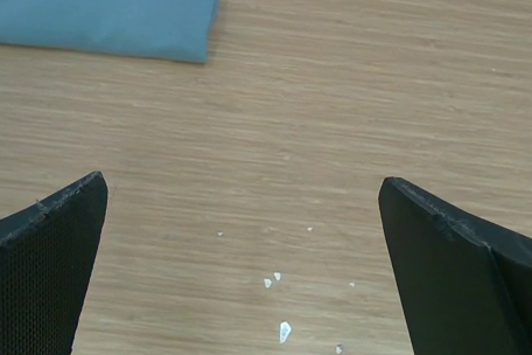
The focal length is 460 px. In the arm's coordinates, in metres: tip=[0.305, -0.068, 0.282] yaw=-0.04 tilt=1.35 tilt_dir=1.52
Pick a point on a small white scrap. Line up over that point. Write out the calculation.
Small white scrap: pixel (286, 328)
Going straight down, the gripper lands at: (233, 296)
Offset right in the picture: about 0.044 m
Offset up in the picture: about -0.025 m
Picture right, in the arm's axes = (cos(yaw), sin(yaw)) = (cos(-0.04), sin(-0.04)) = (0.999, -0.040)
Picture up, in the arm's axes = (-sin(yaw), cos(yaw)) = (0.040, 0.999)
Move = offset right * picture right + offset up * picture up = 0.044 * (0.999, -0.040) + (-0.025) * (0.040, 0.999) = (0.043, -0.027) m
Target = tip + move = (0.305, -0.068) + (0.043, -0.027) = (0.348, -0.095) m
Length of the move = sqrt(0.043^2 + (-0.027)^2) = 0.051 m
Lined up to begin with (within 0.02 m)? 0.051 >= 0.02, so no
